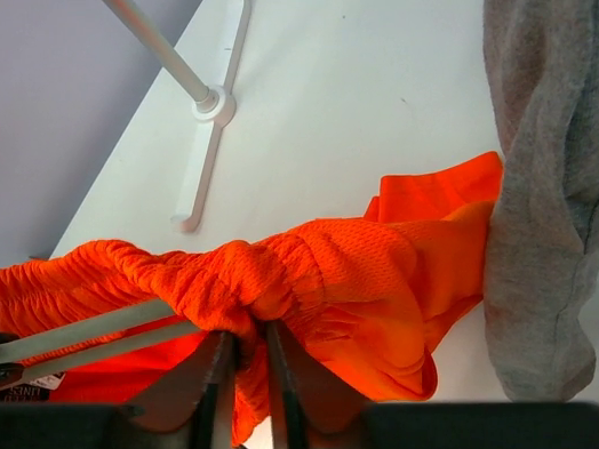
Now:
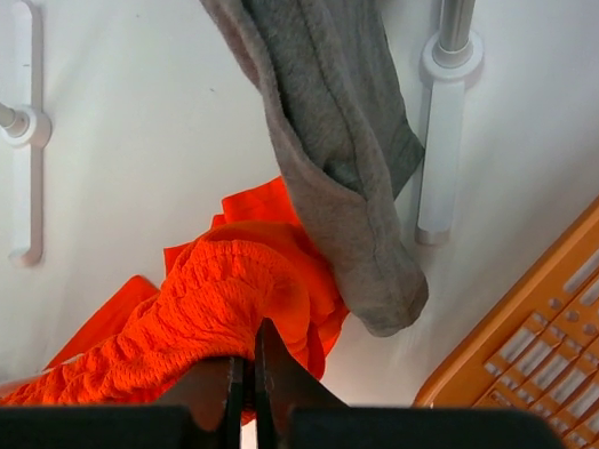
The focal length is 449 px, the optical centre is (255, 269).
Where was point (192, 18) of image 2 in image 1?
[399, 25]
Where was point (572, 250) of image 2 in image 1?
out of view
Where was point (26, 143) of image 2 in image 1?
[211, 120]
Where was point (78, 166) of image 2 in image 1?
[251, 150]
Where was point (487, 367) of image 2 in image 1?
out of view
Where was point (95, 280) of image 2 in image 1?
hidden
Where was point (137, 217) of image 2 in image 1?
[296, 210]
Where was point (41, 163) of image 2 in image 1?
[218, 141]
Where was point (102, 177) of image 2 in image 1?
[271, 165]
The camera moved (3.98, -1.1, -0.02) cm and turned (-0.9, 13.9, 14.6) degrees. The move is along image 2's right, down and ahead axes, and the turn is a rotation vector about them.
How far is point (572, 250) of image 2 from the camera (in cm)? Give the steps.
Match in image 1: out of view, so can't triangulate
Depth by eye: about 25.2 cm
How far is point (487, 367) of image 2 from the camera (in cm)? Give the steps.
Match in image 1: out of view, so can't triangulate
Depth by eye: about 38.5 cm
